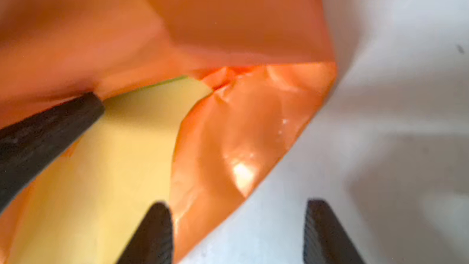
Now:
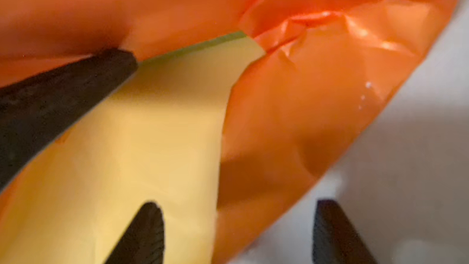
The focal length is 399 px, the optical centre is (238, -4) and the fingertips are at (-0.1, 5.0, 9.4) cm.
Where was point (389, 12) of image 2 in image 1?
[294, 68]
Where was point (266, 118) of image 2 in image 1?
[210, 145]
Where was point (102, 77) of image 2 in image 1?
[72, 124]
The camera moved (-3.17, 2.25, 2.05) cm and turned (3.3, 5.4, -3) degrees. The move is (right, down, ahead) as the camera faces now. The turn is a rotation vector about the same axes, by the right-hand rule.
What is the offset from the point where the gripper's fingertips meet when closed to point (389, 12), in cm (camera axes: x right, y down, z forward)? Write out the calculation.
Match in image 1: (294, 68)
Lens distortion: small
With the camera's turn undone = (294, 68) rotated by (-3.3, -5.4, 3) degrees = (252, 93)
Disparity in x = 252 - 389 = -137 px
Pixels from centre = 252 - 238 = 14 px
Depth = (focal length * move right - pixels from centre * move ahead) / disparity = (399 * (-3.17) - 14 * 2.05) / (-137) = (-1264.83 - 28.7) / (-137) = -1293.53 / (-137) = 9.4 cm
Right of the camera = (x - centre x) * depth / focal length = (389 - 238) * 9.4 / 399 = 3.6 cm
Down from the camera = (y - centre y) * depth / focal length = (12 - (-4)) * 9.4 / 399 = 0.4 cm
Offset = (right, down, depth) - fingertips = (3.6, 0.4, 9.4) - (-0.1, 5.0, 9.4) = (3.7, -4.6, 0.0) cm
Would the fingertips close on that exact spot? no
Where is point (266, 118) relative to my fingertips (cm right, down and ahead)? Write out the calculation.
Match in image 1: (210, 145)
Lens distortion: small
With the camera's turn undone = (210, 145) rotated by (-3.3, -5.4, 3) degrees = (162, 171)
Disparity in x = 162 - 266 = -104 px
Pixels from centre = 162 - 238 = -76 px
Depth = (focal length * move right - pixels from centre * move ahead) / disparity = (399 * (-3.17) - (-76) * 2.05) / (-104) = (-1264.83 - (-155.8)) / (-104) = -1109.03 / (-104) = 10.7 cm
Right of the camera = (x - centre x) * depth / focal length = (266 - 238) * 10.7 / 399 = 0.8 cm
Down from the camera = (y - centre y) * depth / focal length = (118 - (-4)) * 10.7 / 399 = 3.3 cm
Offset = (right, down, depth) - fingertips = (0.8, 3.3, 10.7) - (-0.1, 5.0, 9.4) = (0.9, -1.7, 1.3) cm
Would the fingertips close on that exact spot? no
